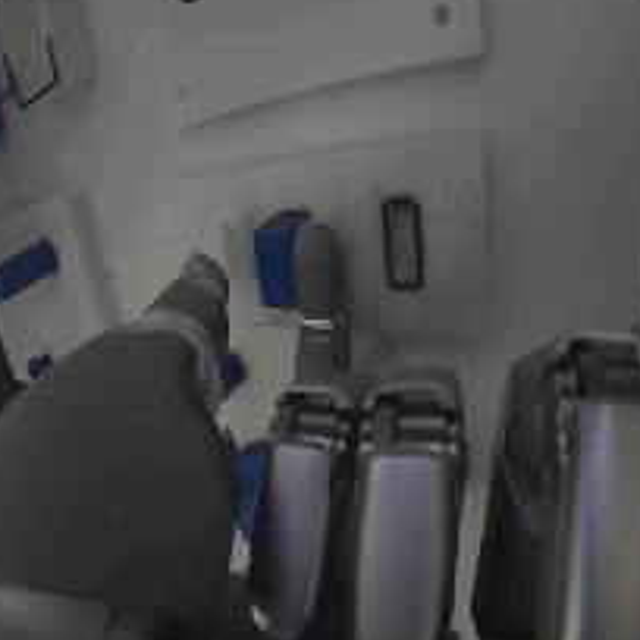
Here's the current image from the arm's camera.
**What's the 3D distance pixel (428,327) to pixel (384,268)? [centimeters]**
2 cm.

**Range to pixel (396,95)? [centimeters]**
12 cm.

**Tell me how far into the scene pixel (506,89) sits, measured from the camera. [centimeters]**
11 cm.

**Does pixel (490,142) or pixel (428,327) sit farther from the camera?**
Pixel (428,327).

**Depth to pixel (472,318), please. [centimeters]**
13 cm.

